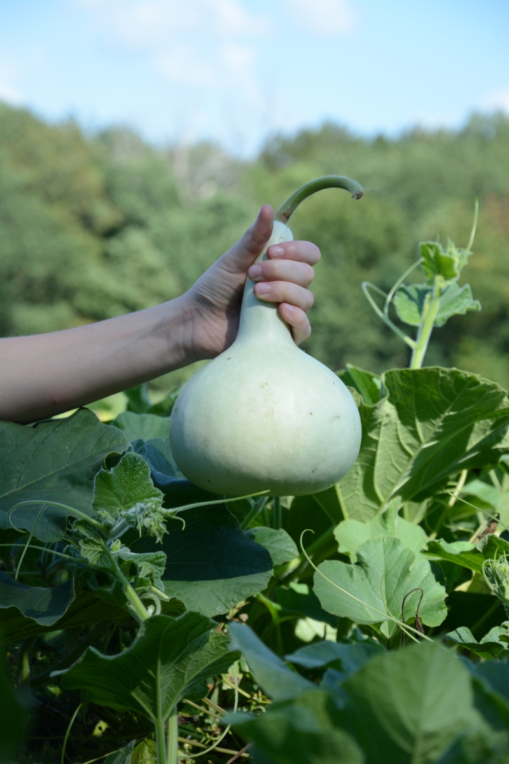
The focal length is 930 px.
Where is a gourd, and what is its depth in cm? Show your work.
Location: (266, 402)
Edge pixels: (245, 494), (310, 183)
Span in pixels = sqrt((310 - 245)**2 + (494 - 183)**2) = 318 px
Physical span ~ 26.2 cm
Distance from the camera = focal length * physical span / span in pixels = 930 * 26.2 / 318 = 76.6 cm
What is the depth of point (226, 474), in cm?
75.9
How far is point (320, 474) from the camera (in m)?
0.766
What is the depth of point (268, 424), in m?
0.750
